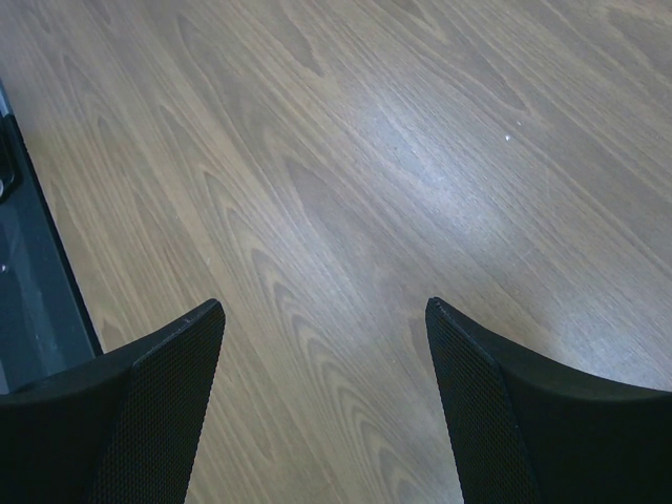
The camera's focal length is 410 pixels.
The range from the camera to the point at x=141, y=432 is 8.8 centimetres.
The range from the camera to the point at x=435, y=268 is 26.8 centimetres.
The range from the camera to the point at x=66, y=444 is 6.5 centimetres.
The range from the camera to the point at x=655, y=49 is 23.3 centimetres.
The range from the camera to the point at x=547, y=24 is 26.0 centimetres.
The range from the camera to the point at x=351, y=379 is 28.0 centimetres.
